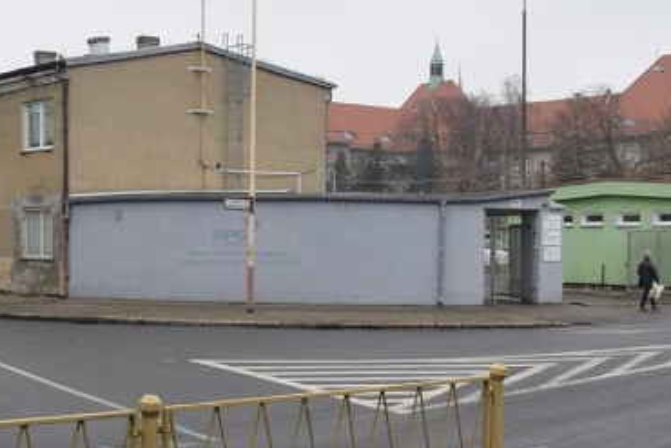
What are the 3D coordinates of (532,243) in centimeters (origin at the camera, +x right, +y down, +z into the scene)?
(573, 60, 3374)

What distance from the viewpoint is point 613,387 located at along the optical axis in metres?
16.0

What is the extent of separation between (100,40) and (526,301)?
1748cm

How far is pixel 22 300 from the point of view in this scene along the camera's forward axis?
34.7m

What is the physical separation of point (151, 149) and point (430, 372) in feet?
65.8

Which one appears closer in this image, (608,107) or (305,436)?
(305,436)

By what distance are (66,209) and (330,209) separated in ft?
27.4

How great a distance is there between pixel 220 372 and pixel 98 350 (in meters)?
4.45

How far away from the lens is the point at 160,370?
59.9ft

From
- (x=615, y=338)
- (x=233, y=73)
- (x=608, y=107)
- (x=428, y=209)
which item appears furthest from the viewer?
(x=608, y=107)

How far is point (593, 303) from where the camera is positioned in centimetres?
3503

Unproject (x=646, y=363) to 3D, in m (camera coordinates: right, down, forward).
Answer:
(5.08, 2.29, 18.82)

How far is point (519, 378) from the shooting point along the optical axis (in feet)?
56.2

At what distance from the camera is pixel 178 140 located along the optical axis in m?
36.3

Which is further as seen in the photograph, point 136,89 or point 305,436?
point 136,89

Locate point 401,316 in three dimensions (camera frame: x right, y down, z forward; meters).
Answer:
(1.64, 2.30, 28.53)

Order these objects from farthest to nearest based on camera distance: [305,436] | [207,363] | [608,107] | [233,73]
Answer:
[608,107] → [233,73] → [207,363] → [305,436]

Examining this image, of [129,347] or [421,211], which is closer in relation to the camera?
[129,347]

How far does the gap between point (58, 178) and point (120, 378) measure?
18633 mm

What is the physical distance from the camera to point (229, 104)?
3738 cm

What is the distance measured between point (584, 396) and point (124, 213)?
68.4 ft

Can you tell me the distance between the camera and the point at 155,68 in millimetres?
35909

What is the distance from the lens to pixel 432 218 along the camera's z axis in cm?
3162
